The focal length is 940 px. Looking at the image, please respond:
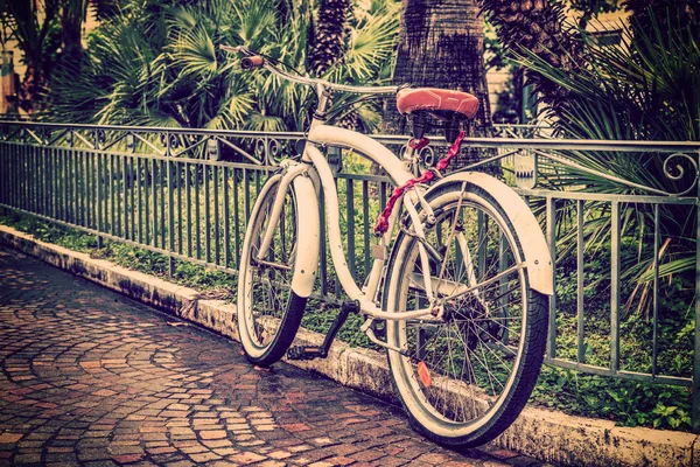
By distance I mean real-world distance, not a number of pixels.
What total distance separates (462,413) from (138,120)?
8786mm

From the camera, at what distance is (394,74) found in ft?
24.7

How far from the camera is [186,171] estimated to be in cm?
689

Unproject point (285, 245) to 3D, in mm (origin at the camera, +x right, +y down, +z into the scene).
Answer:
(-374, 71, 5414)

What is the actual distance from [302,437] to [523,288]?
123 centimetres

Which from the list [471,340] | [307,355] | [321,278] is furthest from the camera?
[321,278]

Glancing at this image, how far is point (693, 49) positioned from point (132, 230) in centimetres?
469

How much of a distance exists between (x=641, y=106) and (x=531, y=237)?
2267mm

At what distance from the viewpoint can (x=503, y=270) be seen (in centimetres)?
425

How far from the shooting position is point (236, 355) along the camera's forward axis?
5.61 metres

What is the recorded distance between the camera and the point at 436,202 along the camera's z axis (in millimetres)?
4121

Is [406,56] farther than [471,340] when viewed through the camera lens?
Yes

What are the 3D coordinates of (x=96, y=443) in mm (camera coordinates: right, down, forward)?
(-1085, 895, 4008)

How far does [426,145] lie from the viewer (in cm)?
434

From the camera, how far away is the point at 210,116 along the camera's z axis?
12500mm

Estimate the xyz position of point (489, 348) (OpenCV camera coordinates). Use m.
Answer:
(0.62, 0.51, 4.19)

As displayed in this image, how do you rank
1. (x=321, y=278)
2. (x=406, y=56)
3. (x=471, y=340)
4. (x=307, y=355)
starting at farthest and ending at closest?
1. (x=406, y=56)
2. (x=321, y=278)
3. (x=307, y=355)
4. (x=471, y=340)

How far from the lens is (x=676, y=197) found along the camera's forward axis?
374cm

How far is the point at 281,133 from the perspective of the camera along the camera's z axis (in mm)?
5777

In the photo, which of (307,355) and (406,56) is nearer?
(307,355)

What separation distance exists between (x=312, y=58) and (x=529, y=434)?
9.55m

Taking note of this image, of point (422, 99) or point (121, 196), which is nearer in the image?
point (422, 99)

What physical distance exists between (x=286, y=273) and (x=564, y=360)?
1812mm
